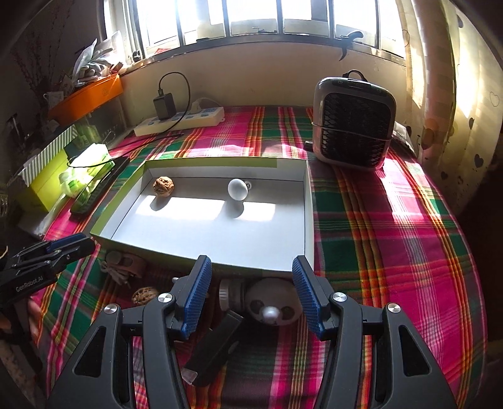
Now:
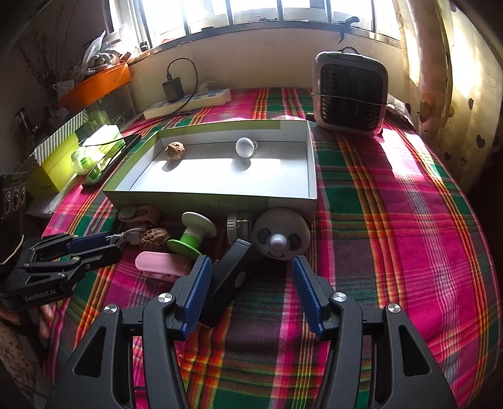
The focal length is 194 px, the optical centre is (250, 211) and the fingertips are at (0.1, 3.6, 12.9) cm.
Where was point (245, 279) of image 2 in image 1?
[238, 345]
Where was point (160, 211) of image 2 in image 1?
[146, 261]
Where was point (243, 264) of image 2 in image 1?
[235, 335]
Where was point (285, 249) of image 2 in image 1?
[278, 319]
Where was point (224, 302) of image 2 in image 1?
[219, 363]
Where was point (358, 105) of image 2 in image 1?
[361, 140]
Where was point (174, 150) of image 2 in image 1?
[162, 187]
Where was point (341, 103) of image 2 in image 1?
[343, 137]
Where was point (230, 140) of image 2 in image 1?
[222, 175]
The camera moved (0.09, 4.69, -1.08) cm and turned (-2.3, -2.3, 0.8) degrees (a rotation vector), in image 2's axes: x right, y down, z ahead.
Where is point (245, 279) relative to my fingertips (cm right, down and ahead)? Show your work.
In image 1: (238, 345)
Lens distortion: too large to triangulate
Estimated depth ≈ 13.9 cm
Right of the camera ≈ -0.3 cm
Down from the camera ≈ 5.1 cm
Offset = (right, down, depth) - fingertips = (-0.3, 5.1, 13.9) - (0.1, 3.6, 12.9) = (-0.4, 1.5, 1.0) cm
Between the fingers? maybe
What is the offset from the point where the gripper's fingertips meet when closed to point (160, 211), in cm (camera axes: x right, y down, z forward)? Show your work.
In image 1: (146, 261)
Lens distortion: too large to triangulate
Estimated depth ≈ 19.1 cm
Right of the camera ≈ -9.5 cm
Down from the camera ≈ 0.1 cm
Offset = (right, down, depth) - fingertips = (-9.5, 0.1, 19.1) - (0.1, 3.6, 12.9) = (-9.6, -3.5, 6.2) cm
Between the fingers? no
